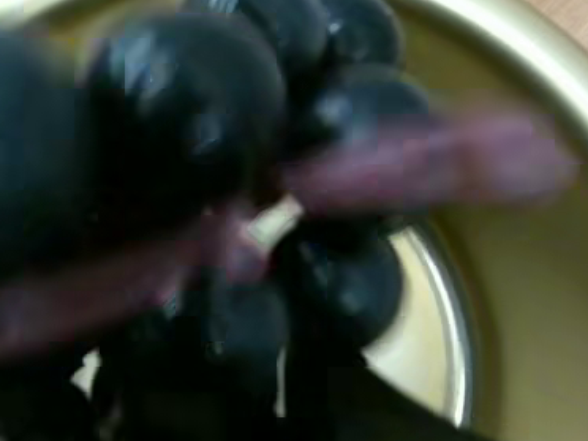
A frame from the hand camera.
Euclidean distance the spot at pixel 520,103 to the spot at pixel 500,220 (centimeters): 4.0
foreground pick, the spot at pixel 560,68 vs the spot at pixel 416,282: spot at pixel 560,68
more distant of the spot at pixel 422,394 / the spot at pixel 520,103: spot at pixel 422,394
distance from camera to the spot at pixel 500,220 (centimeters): 15.0
